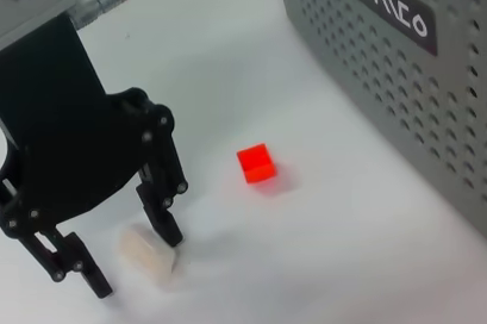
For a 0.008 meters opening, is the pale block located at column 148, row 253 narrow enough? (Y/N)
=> N
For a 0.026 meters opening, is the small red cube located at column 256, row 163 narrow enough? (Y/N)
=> Y
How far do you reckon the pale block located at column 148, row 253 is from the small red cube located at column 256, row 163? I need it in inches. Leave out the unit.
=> 2.8
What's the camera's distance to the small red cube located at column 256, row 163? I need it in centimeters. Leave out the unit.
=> 37.1
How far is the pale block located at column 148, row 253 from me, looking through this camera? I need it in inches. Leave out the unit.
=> 14.4
